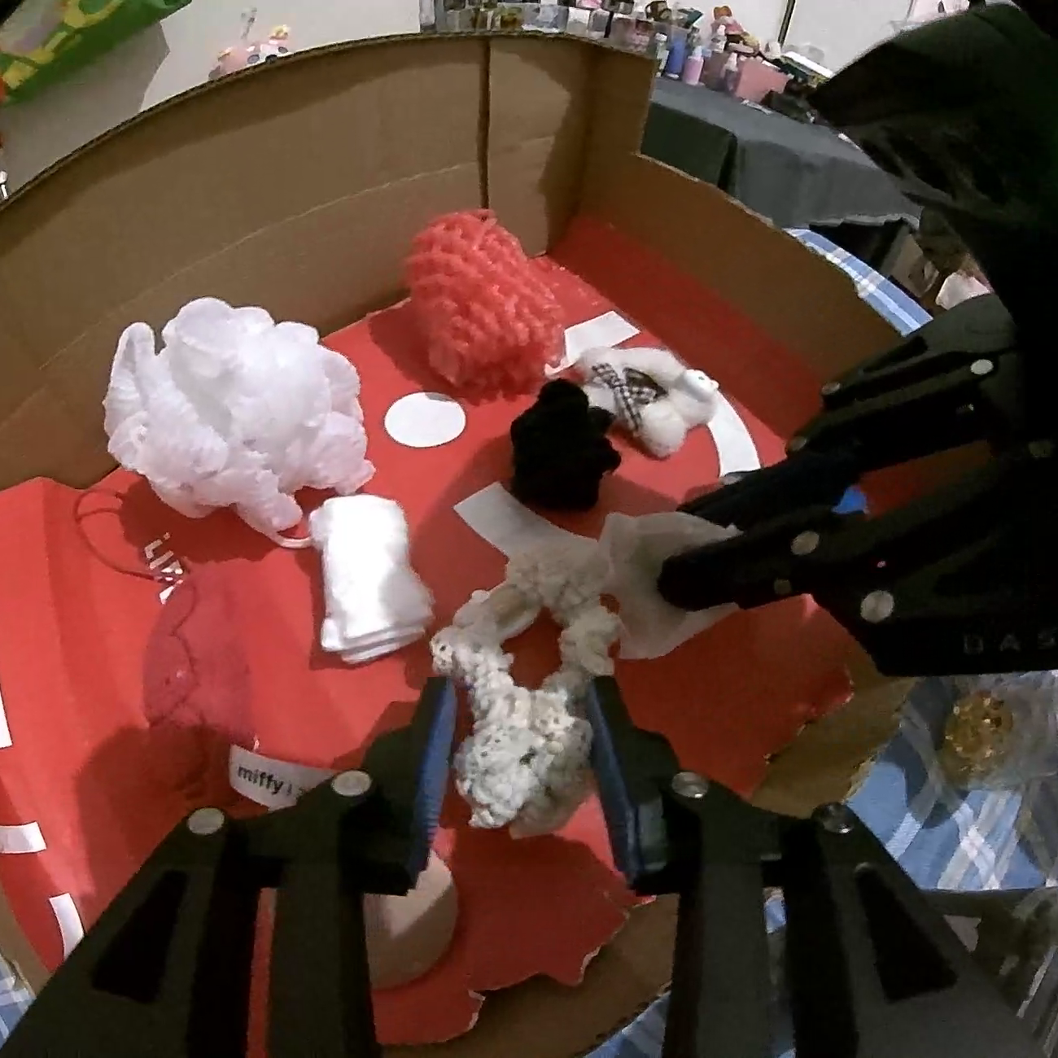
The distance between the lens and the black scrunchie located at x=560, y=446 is 15.8 cm.
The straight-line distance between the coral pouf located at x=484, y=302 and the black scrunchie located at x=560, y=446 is 6.6 cm.
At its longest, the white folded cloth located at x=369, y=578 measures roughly 4.9 cm.
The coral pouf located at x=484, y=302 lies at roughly 16.7 cm from the camera.
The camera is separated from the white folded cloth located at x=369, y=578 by 13.7 cm.
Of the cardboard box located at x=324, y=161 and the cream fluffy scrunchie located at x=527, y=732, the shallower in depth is the cream fluffy scrunchie.
